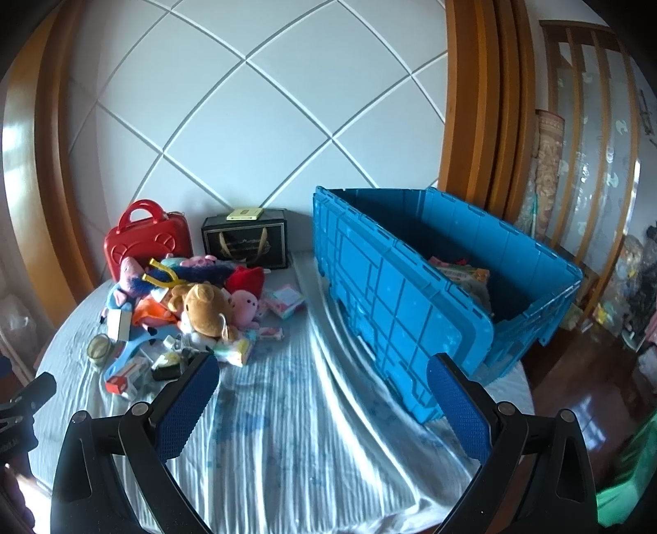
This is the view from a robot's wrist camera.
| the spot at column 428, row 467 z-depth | 32 centimetres |
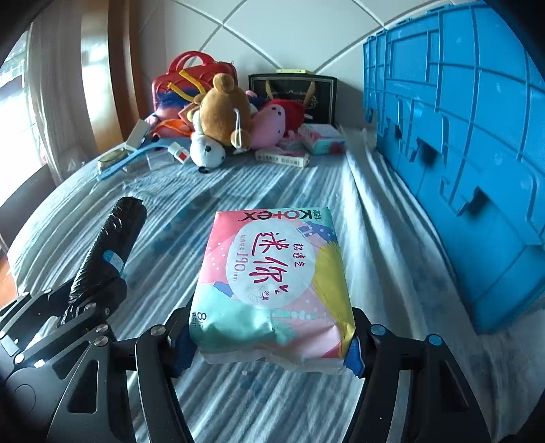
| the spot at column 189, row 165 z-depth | 39 centimetres |
